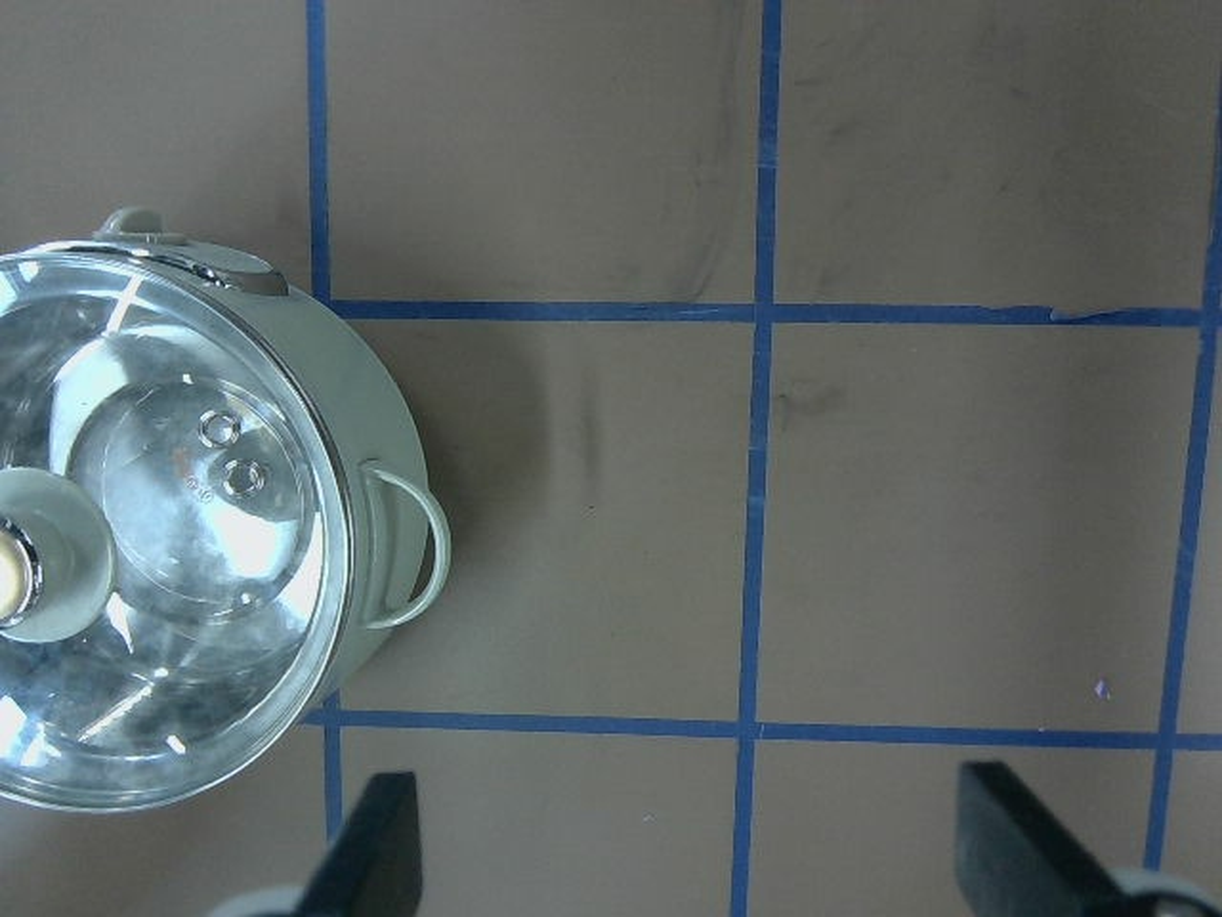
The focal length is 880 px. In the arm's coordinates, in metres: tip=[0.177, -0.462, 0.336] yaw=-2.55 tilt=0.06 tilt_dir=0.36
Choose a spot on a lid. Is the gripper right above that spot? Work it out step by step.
Lid: at (176, 514)
Where the gripper would land: (672, 513)
Gap right in the image ≈ -0.252 m
Gap up in the image ≈ 0.011 m
Image right, in the arm's axes = (cos(yaw), sin(yaw)) = (cos(-2.55), sin(-2.55)) = (-0.830, -0.558)
Image up, in the arm's axes = (-sin(yaw), cos(yaw)) = (0.558, -0.830)
Move = gap right · image right + gap up · image up = -0.252 · (-0.830, -0.558) + 0.011 · (0.558, -0.830) = (0.215, 0.131) m
Goal = tip + move = (0.177, -0.462) + (0.215, 0.131) = (0.392, -0.331) m
Length of the move = √(0.215² + 0.131²) = 0.252 m
Lined up (within 0.02 m)? 0.252 ≥ 0.02, so no
